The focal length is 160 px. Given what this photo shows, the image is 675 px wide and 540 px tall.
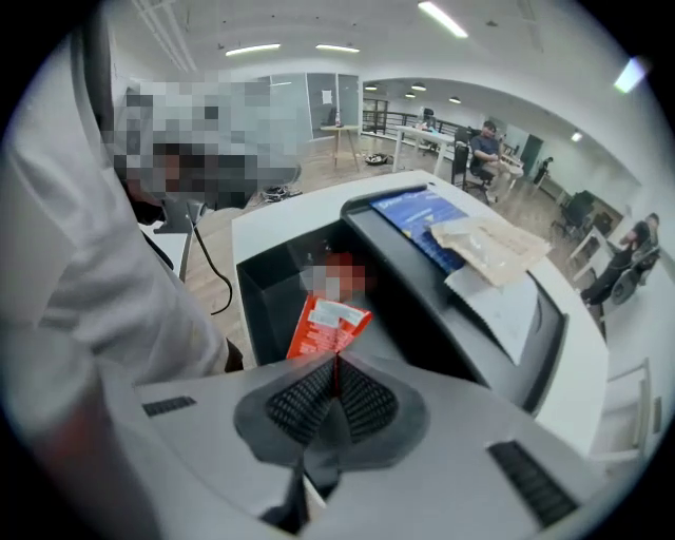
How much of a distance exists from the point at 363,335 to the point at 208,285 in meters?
1.436

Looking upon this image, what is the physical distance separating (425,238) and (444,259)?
0.026 metres

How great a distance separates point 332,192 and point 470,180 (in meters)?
3.685

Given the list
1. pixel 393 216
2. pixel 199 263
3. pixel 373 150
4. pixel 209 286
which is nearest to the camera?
pixel 393 216

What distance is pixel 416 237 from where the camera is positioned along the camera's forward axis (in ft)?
0.438

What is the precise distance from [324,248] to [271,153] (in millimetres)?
113

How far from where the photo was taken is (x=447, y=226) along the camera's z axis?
11.8 centimetres

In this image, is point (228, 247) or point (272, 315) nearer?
point (272, 315)

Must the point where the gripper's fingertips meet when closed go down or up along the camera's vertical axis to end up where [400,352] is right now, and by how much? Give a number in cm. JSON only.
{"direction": "down", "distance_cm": 2.2}

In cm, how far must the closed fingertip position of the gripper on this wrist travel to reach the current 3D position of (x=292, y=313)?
7.6

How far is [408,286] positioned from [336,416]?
124mm

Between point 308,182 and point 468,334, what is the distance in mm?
2548

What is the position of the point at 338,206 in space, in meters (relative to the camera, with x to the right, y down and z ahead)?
(-0.002, -0.138, 0.311)

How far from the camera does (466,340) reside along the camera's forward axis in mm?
83

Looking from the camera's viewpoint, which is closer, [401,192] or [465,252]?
[465,252]

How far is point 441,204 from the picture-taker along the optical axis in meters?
0.158

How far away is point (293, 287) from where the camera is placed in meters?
0.187

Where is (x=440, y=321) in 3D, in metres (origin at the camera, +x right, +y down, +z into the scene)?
(0.068, 0.032, 0.094)

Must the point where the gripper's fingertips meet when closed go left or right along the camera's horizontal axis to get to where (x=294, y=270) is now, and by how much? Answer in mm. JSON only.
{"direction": "left", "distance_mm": 48}

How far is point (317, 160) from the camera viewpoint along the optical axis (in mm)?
2813

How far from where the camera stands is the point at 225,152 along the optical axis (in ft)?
0.299

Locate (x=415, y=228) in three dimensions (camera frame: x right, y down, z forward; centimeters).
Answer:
(7.2, -4.3, 14.0)

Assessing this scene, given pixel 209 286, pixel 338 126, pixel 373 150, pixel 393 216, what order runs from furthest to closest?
1. pixel 373 150
2. pixel 338 126
3. pixel 209 286
4. pixel 393 216

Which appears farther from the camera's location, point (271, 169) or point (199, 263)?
point (199, 263)

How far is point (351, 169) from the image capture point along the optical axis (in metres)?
2.441

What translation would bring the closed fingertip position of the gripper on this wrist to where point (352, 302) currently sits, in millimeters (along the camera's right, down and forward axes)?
(22, -22, 63)

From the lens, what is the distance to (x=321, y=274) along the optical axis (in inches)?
7.51
